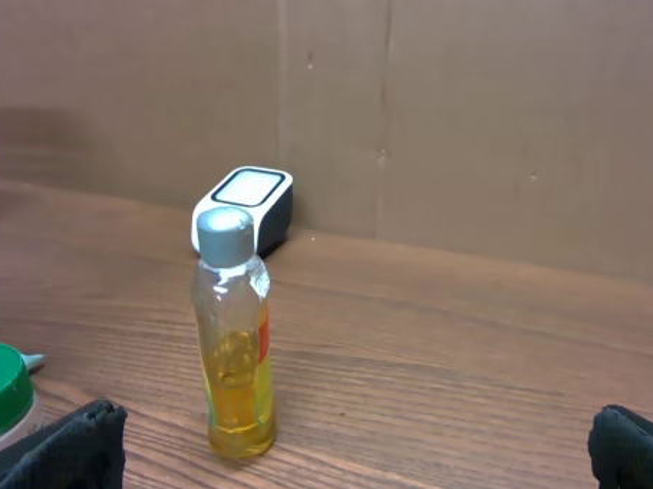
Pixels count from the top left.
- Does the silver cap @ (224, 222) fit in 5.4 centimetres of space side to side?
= yep
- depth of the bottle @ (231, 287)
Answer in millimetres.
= 260
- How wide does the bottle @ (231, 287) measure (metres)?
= 0.04
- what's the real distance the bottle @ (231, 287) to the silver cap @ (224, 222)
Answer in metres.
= 0.04
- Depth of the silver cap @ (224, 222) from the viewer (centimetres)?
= 25
